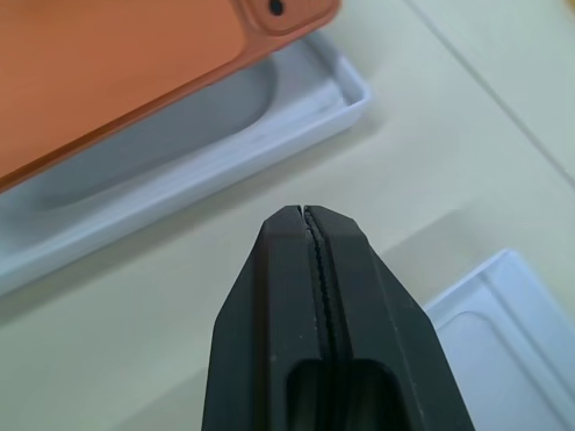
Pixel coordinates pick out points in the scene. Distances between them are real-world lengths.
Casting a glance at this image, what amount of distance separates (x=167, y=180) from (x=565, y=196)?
0.201 meters

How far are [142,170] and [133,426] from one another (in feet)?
0.324

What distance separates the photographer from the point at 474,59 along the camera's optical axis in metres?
0.269

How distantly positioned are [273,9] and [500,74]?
0.529 ft

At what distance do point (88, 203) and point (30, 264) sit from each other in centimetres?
3.3

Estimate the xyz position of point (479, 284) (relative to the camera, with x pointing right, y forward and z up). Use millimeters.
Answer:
(85, 210, -30)

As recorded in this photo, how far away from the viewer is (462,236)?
218 mm

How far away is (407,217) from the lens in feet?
0.708

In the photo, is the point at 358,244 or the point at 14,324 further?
the point at 14,324

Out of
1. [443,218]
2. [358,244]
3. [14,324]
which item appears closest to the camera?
[358,244]

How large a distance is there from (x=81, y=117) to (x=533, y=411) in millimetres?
205

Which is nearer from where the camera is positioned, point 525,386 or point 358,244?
point 358,244

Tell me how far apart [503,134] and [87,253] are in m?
0.217

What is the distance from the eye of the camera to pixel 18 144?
0.129 m

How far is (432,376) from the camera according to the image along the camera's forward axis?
6.3cm

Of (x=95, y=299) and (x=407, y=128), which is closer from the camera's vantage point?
(x=95, y=299)

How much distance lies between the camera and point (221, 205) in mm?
197

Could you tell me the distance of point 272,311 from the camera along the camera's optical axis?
0.065 m

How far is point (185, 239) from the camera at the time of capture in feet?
0.615

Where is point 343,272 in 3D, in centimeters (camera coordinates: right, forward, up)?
(0.9, 7.3, -0.9)

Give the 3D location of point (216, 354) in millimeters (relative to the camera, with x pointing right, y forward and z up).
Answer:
(-10, 66, -20)

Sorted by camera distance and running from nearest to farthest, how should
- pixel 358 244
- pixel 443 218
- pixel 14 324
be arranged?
pixel 358 244, pixel 14 324, pixel 443 218

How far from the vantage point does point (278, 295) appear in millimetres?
68
